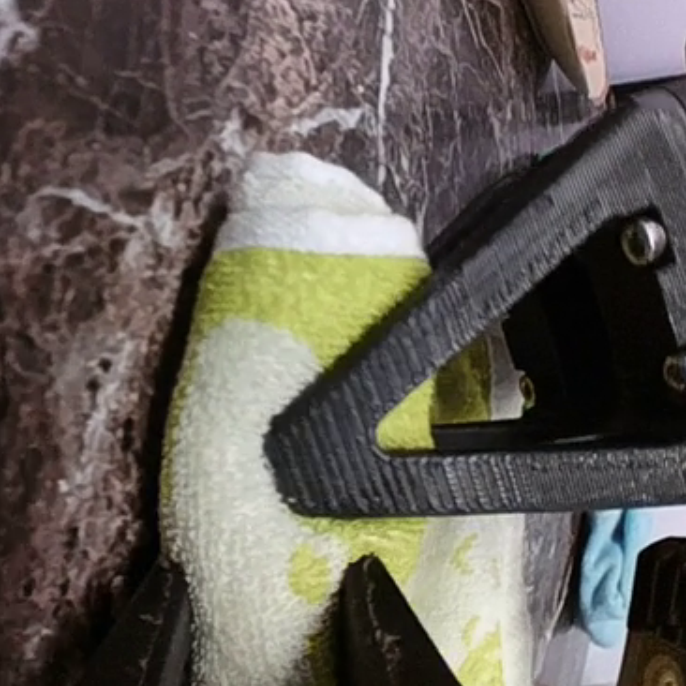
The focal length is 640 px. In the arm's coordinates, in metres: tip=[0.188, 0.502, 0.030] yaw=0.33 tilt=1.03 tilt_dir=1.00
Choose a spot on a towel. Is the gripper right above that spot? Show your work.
Towel: at (312, 259)
Going straight down, the gripper lands at: (265, 585)
Offset right in the picture ≈ 0.002 m
Offset up in the picture ≈ 0.052 m
Picture right, in the arm's axes = (cos(yaw), sin(yaw)) = (cos(0.33), sin(0.33)) = (0.946, 0.324)
Picture up, in the arm's axes = (-sin(yaw), cos(yaw)) = (-0.324, 0.946)
Move = offset right × picture right + offset up × picture up = 0.002 × (0.946, 0.324) + 0.052 × (-0.324, 0.946) = (-0.015, 0.050) m
Goal = tip + move = (0.188, 0.502) + (-0.015, 0.050) = (0.173, 0.552) m
Distance to move = √((-0.015)² + 0.050²) = 0.052 m
Lined up (within 0.02 m)? 0.052 ≥ 0.02, so no
